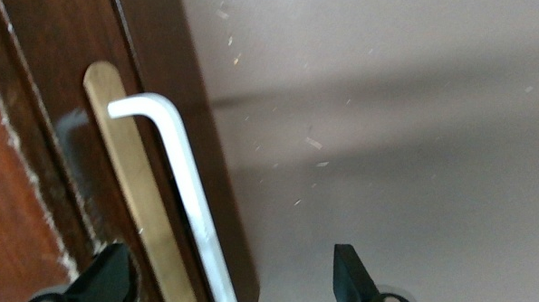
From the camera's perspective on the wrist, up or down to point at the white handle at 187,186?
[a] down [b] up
[b] up
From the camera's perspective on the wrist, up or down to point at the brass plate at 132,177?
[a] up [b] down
[a] up
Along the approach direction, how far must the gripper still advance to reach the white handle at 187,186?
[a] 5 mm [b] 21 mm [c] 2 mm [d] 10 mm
[b] 21 mm
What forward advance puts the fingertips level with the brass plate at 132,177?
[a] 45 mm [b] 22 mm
[b] 22 mm
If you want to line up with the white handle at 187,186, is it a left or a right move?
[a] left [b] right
[a] left
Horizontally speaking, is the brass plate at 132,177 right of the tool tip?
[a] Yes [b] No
[b] No
